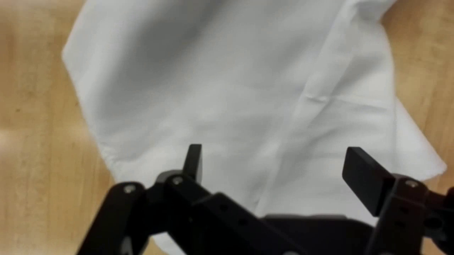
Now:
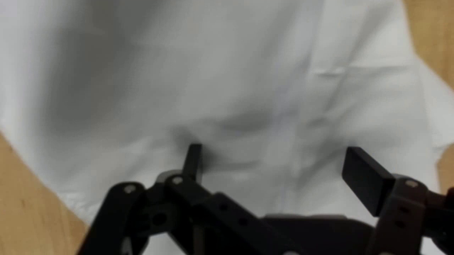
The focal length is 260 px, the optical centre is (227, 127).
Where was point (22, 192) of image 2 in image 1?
[75, 137]
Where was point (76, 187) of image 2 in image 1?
[112, 143]
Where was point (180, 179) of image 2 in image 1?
on the gripper
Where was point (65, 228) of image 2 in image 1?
[96, 172]
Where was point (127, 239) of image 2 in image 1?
on the gripper
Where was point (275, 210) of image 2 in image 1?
[257, 203]
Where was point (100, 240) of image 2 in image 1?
on the gripper
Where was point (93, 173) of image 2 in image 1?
[127, 136]
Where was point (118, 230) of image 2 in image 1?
on the gripper
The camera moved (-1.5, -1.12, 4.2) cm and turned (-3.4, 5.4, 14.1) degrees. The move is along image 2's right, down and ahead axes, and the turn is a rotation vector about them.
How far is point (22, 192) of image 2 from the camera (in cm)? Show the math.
Match in image 1: (75, 137)
Lens distortion: small
Corrected for the turn = (75, 137) rotated by (3.4, -5.4, -14.1) degrees = (47, 164)
Shift in y = 164 − 192 = -28 px
Pixels from centre = 164 − 127 = 37 px
Depth = (focal length × move down − pixels from centre × move ahead) / shift = (260 × (-1.12) − 37 × 4.2) / (-28) = (-291.2 − 155.4) / (-28) = -446.6 / (-28) = 16.0 cm
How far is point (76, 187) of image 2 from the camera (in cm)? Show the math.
Match in image 1: (112, 143)
Lens distortion: small
Corrected for the turn = (112, 143) rotated by (3.4, -5.4, -14.1) degrees = (88, 160)
Shift in y = 160 − 187 = -27 px
Pixels from centre = 160 − 127 = 33 px
Depth = (focal length × move down − pixels from centre × move ahead) / shift = (260 × (-1.12) − 33 × 4.2) / (-27) = (-291.2 − 138.6) / (-27) = -429.8 / (-27) = 15.9 cm
